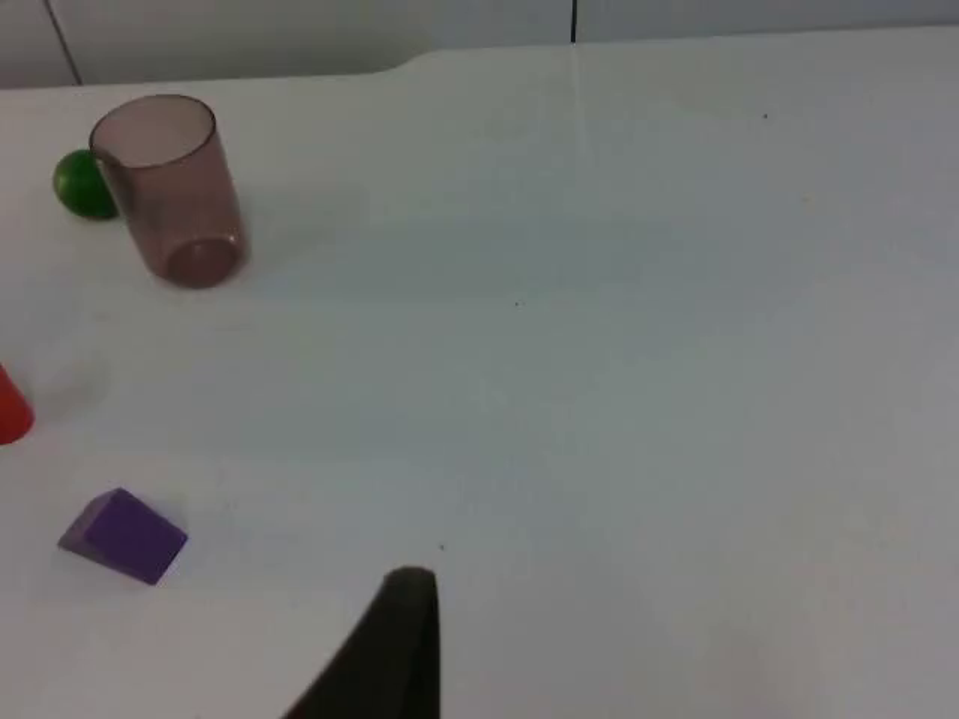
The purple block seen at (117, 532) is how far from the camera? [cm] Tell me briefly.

I'd estimate 43 cm.

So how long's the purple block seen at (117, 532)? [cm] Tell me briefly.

Around 5 cm, longest side.

